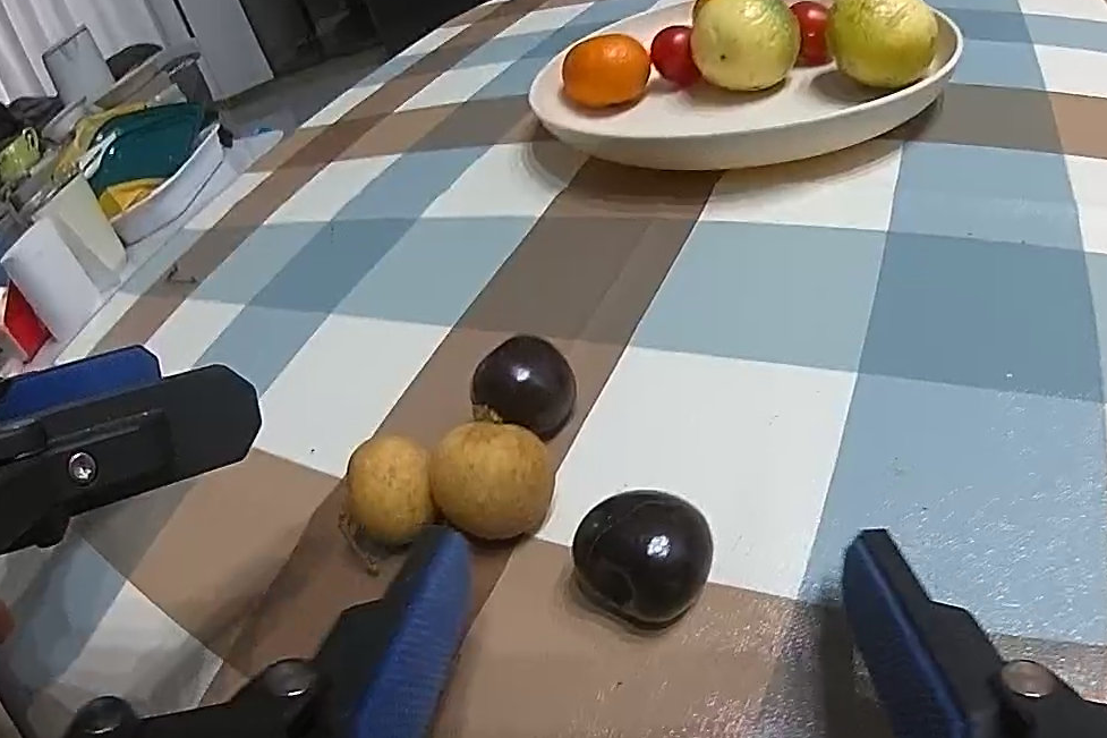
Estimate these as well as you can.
**Question:** Is the dark fruit seen at (643,553) wider than a width of 13 millimetres?
a. Yes
b. No
**Answer:** a.

**Question:** what's the camera-frame offset from the dark fruit seen at (643,553) to the brown fruit seen at (492,472) (left/right, up/down, forward/back)?
a. left 32 millimetres, up 12 millimetres, forward 19 millimetres
b. right 32 millimetres, up 12 millimetres, forward 19 millimetres
**Answer:** a.

